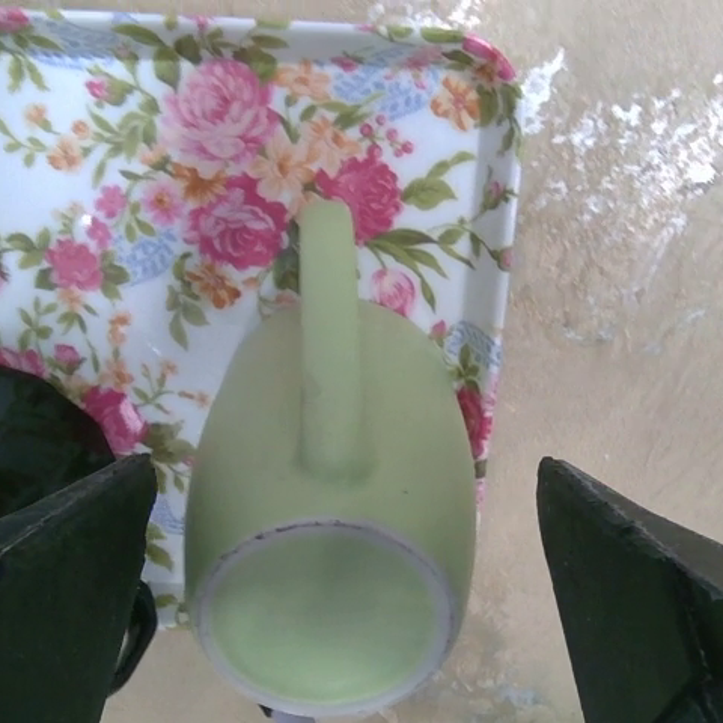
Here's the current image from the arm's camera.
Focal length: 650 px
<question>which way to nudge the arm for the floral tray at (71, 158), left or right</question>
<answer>left</answer>
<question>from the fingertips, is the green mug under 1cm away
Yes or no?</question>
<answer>no</answer>
